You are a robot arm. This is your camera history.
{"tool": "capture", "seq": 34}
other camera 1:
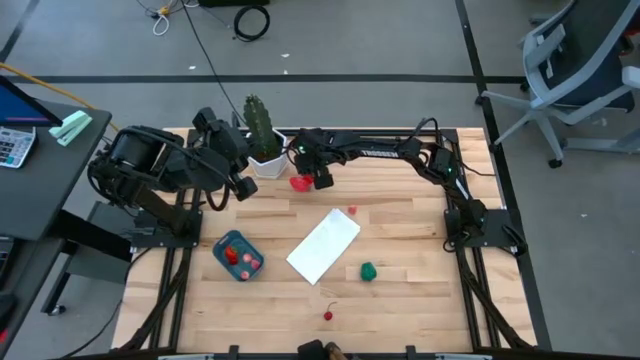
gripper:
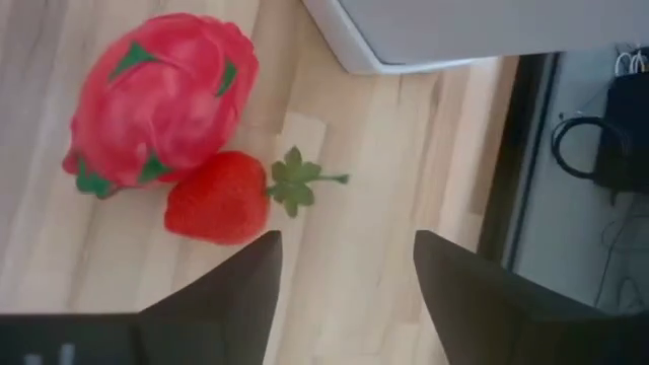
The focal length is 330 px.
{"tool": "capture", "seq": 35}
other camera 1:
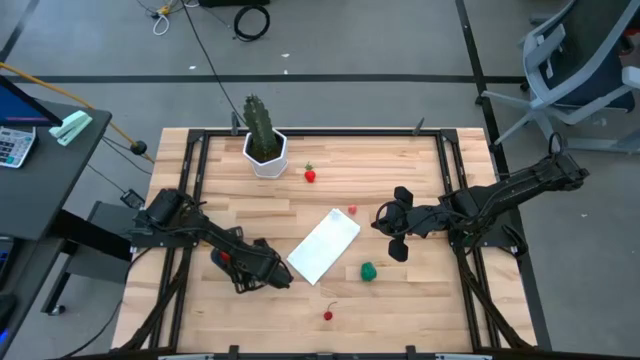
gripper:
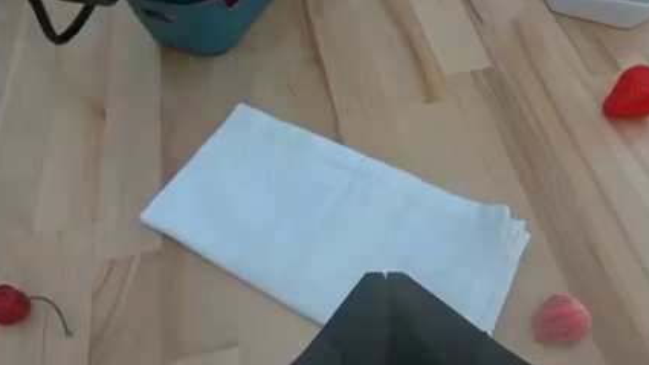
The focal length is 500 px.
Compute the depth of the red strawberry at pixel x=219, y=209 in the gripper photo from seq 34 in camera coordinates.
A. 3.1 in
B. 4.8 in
B.

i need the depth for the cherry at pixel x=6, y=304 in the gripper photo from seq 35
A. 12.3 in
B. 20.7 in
A.

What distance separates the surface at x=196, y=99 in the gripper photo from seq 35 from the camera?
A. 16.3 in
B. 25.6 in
A.

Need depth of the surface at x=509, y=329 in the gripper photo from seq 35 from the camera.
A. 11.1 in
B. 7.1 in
A.

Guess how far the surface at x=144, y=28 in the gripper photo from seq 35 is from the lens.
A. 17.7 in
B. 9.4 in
A.

